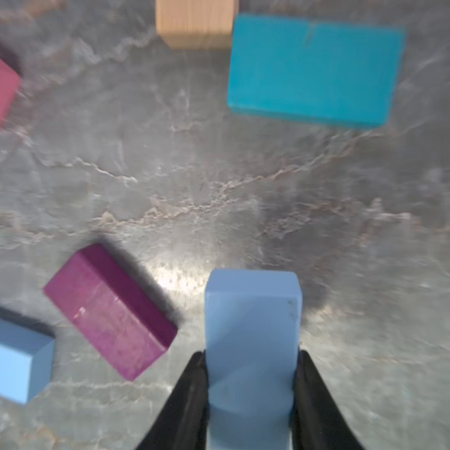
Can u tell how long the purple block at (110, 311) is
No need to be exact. Best guess, 6 centimetres.
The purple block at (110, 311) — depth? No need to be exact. The camera is 12 centimetres from the purple block at (110, 311).
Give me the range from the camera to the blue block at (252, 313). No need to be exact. 8 centimetres or so.
